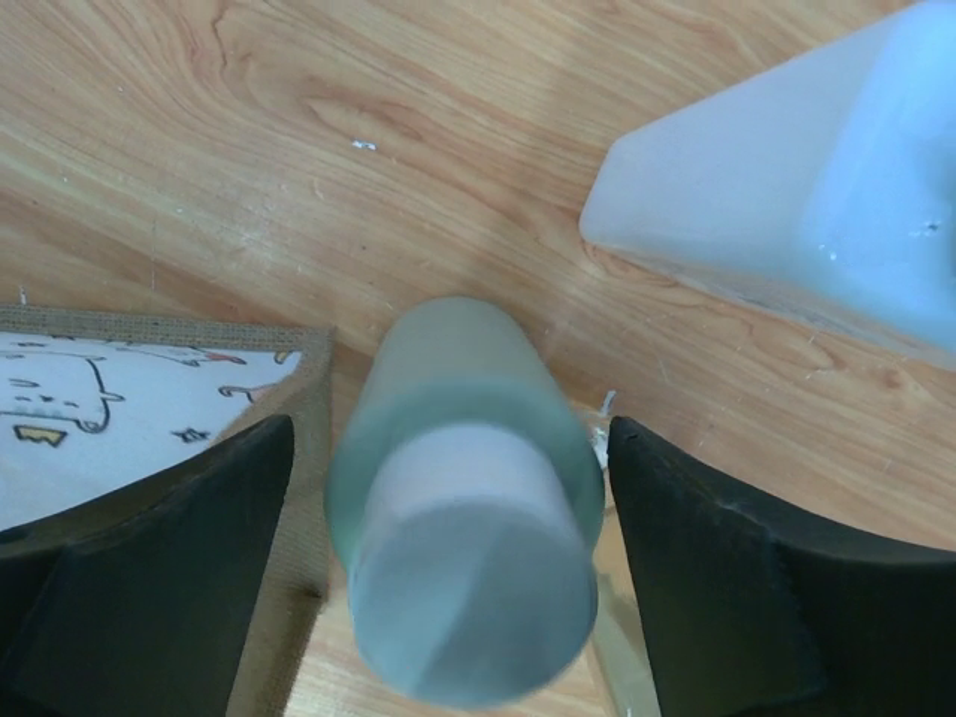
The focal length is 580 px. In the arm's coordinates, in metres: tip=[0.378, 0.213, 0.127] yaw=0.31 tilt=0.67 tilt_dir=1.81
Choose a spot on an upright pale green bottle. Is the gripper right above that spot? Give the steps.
Upright pale green bottle: at (465, 574)
Spot straight below the gripper: (448, 431)
Error right in the picture: about 0.001 m
Error up in the picture: about -0.009 m
Picture right, in the arm's axes = (cos(yaw), sin(yaw)) = (cos(0.31), sin(0.31)) = (0.952, 0.305)
Picture up, in the arm's axes = (-sin(yaw), cos(yaw)) = (-0.305, 0.952)
Move = error right * picture right + error up * picture up = 0.001 * (0.952, 0.305) + (-0.009) * (-0.305, 0.952) = (0.004, -0.008) m
Goal = tip + move = (0.378, 0.213) + (0.004, -0.008) = (0.382, 0.205) m
Length of the move = sqrt(0.004^2 + (-0.008)^2) = 0.009 m
Lined up (within 0.02 m)? 0.009 < 0.02, so yes
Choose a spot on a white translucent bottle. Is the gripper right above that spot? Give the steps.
White translucent bottle: at (807, 171)
Spot straight below the gripper: (448, 431)
Error right in the picture: about 0.058 m
Error up in the picture: about 0.059 m
Picture right, in the arm's axes = (cos(yaw), sin(yaw)) = (cos(0.31), sin(0.31)) = (0.952, 0.305)
Picture up, in the arm's axes = (-sin(yaw), cos(yaw)) = (-0.305, 0.952)
Move = error right * picture right + error up * picture up = 0.058 * (0.952, 0.305) + 0.059 * (-0.305, 0.952) = (0.037, 0.074) m
Goal = tip + move = (0.378, 0.213) + (0.037, 0.074) = (0.415, 0.287) m
Length of the move = sqrt(0.037^2 + 0.074^2) = 0.083 m
Lined up (within 0.02 m)? 0.083 >= 0.02, so no
